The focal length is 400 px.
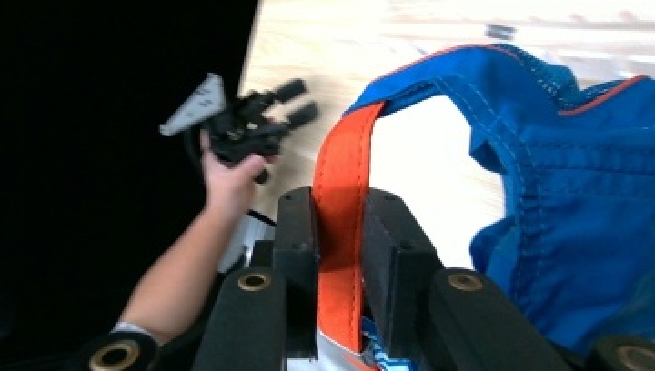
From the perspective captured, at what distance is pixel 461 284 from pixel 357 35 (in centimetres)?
46.1

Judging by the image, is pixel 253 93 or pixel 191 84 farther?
pixel 191 84

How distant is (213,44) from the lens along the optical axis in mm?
1222

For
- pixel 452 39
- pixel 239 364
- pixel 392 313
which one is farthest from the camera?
pixel 452 39

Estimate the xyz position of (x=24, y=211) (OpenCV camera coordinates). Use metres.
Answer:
(-0.817, 0.071, 1.009)

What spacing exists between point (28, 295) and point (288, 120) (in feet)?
3.646

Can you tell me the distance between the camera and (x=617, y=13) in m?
0.302

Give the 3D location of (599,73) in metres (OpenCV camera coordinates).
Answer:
(0.200, -0.083, 0.305)

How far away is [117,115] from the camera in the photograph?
1094 millimetres

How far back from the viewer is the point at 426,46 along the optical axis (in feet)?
1.364

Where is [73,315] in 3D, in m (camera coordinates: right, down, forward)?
(-0.816, 0.418, 1.205)

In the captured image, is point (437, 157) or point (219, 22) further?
point (219, 22)

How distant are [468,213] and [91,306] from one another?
1306 millimetres

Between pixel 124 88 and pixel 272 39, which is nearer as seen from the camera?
pixel 272 39

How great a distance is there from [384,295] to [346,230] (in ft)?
0.105

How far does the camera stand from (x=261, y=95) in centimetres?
49.5

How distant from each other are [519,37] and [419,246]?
13.31 inches

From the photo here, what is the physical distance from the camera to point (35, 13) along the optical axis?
892mm

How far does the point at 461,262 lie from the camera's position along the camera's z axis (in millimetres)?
372

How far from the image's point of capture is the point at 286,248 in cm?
7.7

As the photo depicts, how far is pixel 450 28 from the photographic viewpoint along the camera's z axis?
39.8 centimetres

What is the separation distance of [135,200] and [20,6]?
1.925ft

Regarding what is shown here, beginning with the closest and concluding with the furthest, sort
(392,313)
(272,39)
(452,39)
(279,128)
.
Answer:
(392,313)
(452,39)
(279,128)
(272,39)
